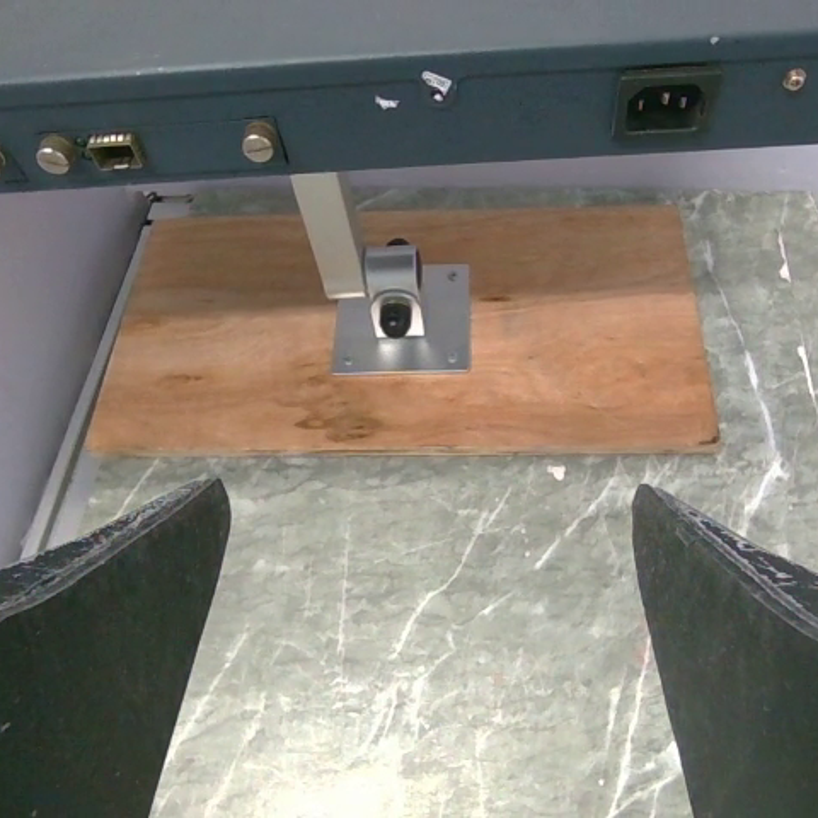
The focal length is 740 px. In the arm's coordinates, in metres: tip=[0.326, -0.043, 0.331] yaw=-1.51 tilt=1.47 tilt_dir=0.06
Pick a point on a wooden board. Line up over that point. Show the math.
Wooden board: at (587, 382)
Spot straight below the gripper: (462, 750)
Error right in the image ≈ 0.088 m
Error up in the image ≈ 0.236 m
Image right, in the arm's axes = (cos(yaw), sin(yaw)) = (cos(-1.51), sin(-1.51)) = (0.061, -0.998)
Image up, in the arm's axes = (-sin(yaw), cos(yaw)) = (0.998, 0.061)
Move = error right * image right + error up * image up = 0.088 * (0.061, -0.998) + 0.236 * (0.998, 0.061) = (0.241, -0.073) m
New position = tip + move = (0.326, -0.043) + (0.241, -0.073) = (0.567, -0.116) m
Distance to move = sqrt(0.241^2 + (-0.073)^2) = 0.252 m
Lined up before moving (within 0.02 m)? 0.252 >= 0.02, so no
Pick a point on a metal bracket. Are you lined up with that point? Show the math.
Metal bracket: at (401, 331)
Spot straight below the gripper: (462, 750)
Error right in the image ≈ -0.042 m
Error up in the image ≈ 0.260 m
Image right, in the arm's axes = (cos(yaw), sin(yaw)) = (cos(-1.51), sin(-1.51)) = (0.061, -0.998)
Image up, in the arm's axes = (-sin(yaw), cos(yaw)) = (0.998, 0.061)
Move = error right * image right + error up * image up = -0.042 * (0.061, -0.998) + 0.260 * (0.998, 0.061) = (0.257, 0.058) m
New position = tip + move = (0.326, -0.043) + (0.257, 0.058) = (0.583, 0.015) m
Distance to move = sqrt(0.257^2 + 0.058^2) = 0.263 m
Lined up (within 0.02 m)? 0.263 >= 0.02, so no
